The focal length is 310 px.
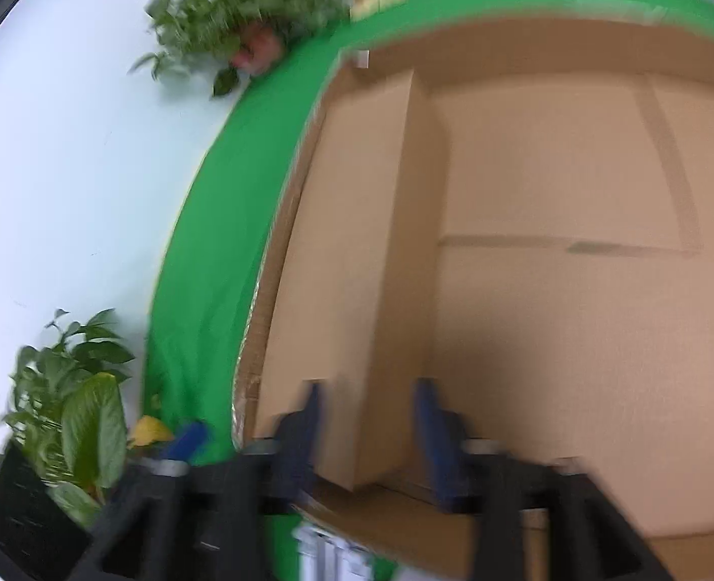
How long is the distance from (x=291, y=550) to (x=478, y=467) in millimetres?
283

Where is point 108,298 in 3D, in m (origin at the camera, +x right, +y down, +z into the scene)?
(-0.565, 0.009, 0.536)

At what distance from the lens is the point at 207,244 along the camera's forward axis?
0.484m

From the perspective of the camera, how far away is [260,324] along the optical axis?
0.672ft

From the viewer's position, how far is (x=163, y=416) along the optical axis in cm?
45.2

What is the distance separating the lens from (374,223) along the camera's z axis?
0.184 m

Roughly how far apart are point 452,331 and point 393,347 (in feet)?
0.162

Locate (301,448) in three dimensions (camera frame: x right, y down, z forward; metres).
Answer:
(-0.018, 0.049, 0.087)

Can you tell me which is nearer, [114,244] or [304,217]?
[304,217]

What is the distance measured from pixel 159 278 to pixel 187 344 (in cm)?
27.9

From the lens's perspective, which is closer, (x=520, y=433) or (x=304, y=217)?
(x=520, y=433)

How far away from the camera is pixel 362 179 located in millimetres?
200

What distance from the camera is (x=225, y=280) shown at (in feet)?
1.345

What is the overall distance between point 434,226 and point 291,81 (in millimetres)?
515

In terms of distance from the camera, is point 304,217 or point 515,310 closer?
point 515,310

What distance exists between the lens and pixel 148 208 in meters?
0.591

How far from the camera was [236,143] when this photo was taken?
0.558m

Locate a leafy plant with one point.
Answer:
[71, 410]
